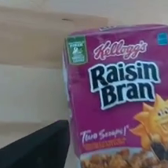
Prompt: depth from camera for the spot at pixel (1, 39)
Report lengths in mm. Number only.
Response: 207

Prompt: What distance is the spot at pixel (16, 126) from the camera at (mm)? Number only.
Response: 211

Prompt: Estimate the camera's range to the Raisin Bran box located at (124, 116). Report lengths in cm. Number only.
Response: 16.7

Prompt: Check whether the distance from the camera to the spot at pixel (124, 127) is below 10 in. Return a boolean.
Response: true

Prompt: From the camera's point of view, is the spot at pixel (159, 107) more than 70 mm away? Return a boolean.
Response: true

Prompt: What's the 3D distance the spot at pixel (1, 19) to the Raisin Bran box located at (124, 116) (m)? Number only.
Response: 0.118

